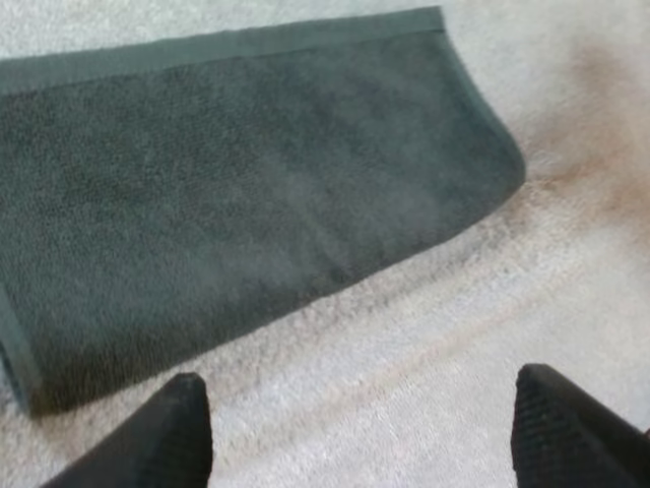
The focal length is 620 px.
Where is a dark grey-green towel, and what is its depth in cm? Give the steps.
Position in the image: (199, 185)
Edges: (233, 32), (270, 320)
Size in the image = sqrt((270 - 233)**2 + (320 - 32)**2) = 290 px
True size ~ 14.5 cm
Depth = focal length * true size / size in the image = 620 * 14.5 / 290 = 31.0 cm
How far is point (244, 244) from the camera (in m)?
0.30
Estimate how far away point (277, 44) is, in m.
0.33
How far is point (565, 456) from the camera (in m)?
0.08
